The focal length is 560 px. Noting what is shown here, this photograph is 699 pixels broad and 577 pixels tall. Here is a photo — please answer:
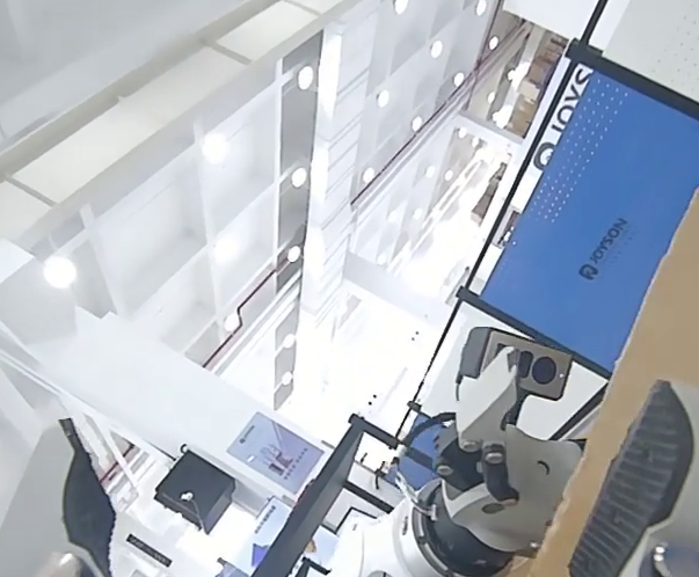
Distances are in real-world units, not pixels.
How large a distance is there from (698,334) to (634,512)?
0.216 meters

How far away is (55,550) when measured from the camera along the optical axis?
0.271 ft

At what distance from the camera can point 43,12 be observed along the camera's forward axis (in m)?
3.935

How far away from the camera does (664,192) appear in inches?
93.13

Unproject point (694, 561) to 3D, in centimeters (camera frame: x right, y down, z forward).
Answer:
(4.6, 3.7, 6.8)

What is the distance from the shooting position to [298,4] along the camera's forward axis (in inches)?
193.26

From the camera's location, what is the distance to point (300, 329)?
687.0 cm

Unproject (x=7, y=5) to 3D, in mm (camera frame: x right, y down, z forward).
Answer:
(-2148, -1743, 3729)

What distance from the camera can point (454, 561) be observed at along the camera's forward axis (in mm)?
301

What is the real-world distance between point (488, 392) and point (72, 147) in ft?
14.021

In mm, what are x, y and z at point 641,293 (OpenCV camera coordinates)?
(1422, 48, 2704)

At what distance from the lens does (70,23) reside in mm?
4113

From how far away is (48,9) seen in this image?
12.964ft

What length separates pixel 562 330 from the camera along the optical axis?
3107mm
